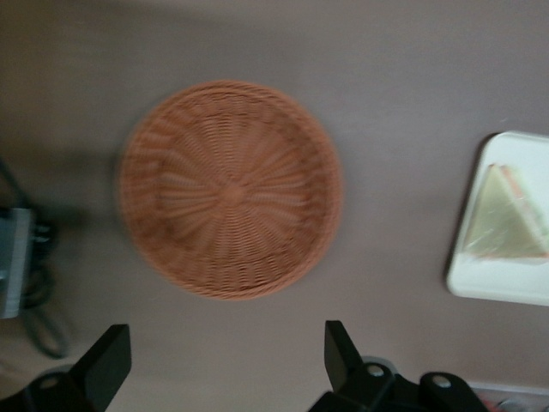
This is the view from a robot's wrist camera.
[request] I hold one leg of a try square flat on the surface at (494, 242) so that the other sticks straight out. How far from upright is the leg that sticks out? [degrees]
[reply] 1
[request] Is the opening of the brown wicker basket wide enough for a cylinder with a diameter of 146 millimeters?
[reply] Yes.
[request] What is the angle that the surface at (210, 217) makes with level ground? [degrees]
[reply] 1
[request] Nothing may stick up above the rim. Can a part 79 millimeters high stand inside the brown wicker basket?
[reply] No.
